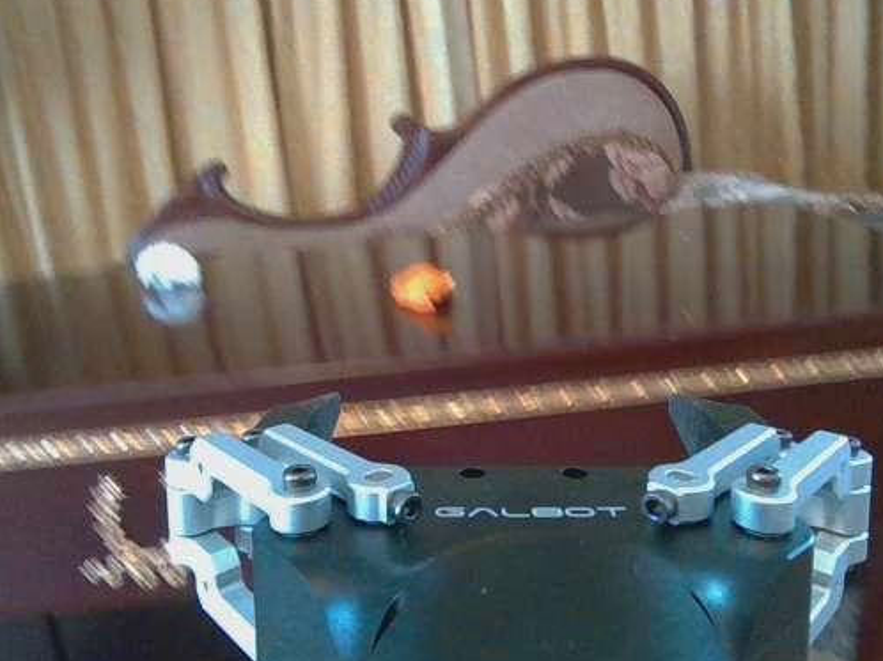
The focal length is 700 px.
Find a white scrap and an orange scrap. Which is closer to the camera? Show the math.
White scrap: pixel (169, 268), depth ≈ 70.1 cm
Orange scrap: pixel (426, 286), depth ≈ 52.7 cm
Depths: 52.7 < 70.1
Closer to the camera: orange scrap
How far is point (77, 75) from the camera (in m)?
2.439
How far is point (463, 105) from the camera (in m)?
2.476
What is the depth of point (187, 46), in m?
2.445
